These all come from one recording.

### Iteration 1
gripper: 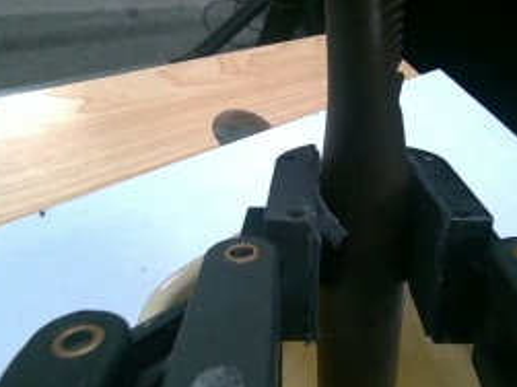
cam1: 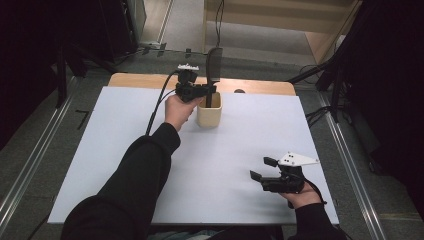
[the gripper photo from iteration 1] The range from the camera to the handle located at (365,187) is 8.6 cm.
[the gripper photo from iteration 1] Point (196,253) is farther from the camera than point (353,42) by 16.3 cm.

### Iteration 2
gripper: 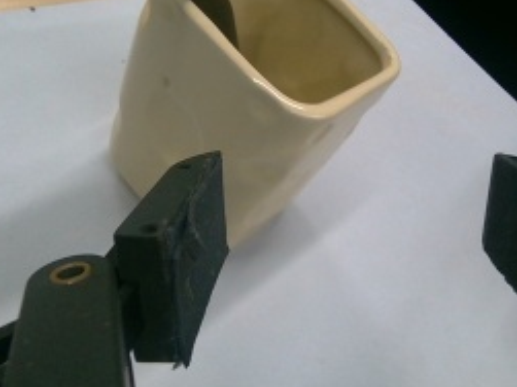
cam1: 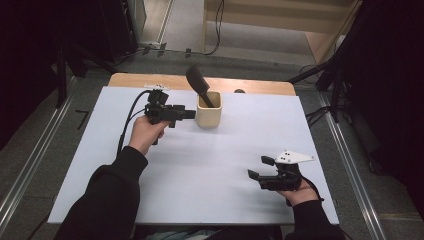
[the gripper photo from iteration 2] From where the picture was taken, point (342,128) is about 17.4 cm away.
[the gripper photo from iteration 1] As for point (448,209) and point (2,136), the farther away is point (2,136).
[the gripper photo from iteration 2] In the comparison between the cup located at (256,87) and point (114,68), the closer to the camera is the cup located at (256,87).
